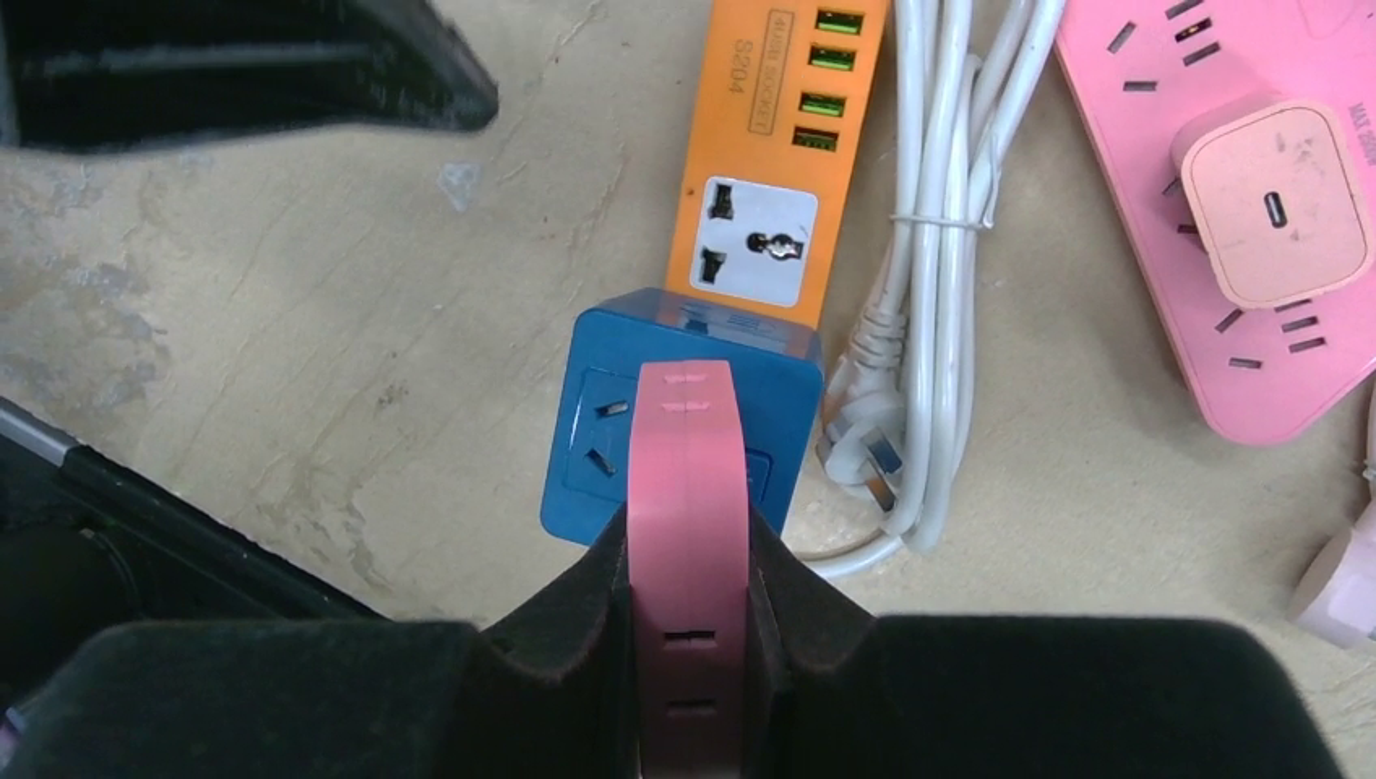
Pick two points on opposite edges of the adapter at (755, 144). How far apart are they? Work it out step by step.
True size: about 4.8 cm
Edge pixels: (691, 132), (852, 164)
Size in the image = sqrt((852 - 691)^2 + (164 - 132)^2) = 164 px
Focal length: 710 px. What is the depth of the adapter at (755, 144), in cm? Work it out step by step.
Depth = focal length * true size / size in the image = 710 * 4.8 / 164 = 20.8 cm
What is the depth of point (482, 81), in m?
0.14
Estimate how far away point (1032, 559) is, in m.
0.25
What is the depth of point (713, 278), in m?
0.22
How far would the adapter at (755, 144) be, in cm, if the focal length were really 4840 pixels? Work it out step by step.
Depth = focal length * true size / size in the image = 4840 * 4.8 / 164 = 141.7 cm
